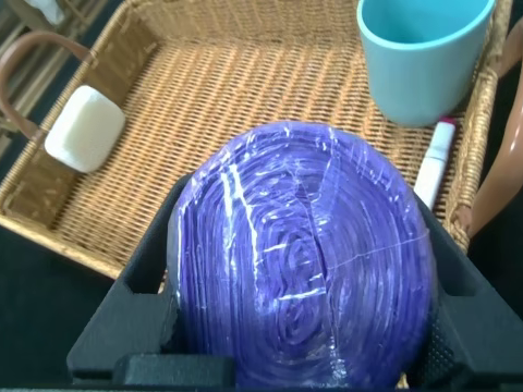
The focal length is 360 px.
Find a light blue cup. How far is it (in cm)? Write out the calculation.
Position in the image: (424, 54)
Endpoints: (366, 63), (476, 63)
Size in the image = 476 − 366 = 110 px
Real size ≈ 6.7 cm
Depth = focal length × real size ÷ size in the image = 360 × 6.7 ÷ 110 = 21.9 cm
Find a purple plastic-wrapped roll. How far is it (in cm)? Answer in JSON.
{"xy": [303, 250], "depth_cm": 8.5}
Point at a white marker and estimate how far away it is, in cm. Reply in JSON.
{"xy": [432, 163], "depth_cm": 25.1}
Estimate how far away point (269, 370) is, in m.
0.083
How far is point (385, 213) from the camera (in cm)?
8.8
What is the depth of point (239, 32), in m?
0.392
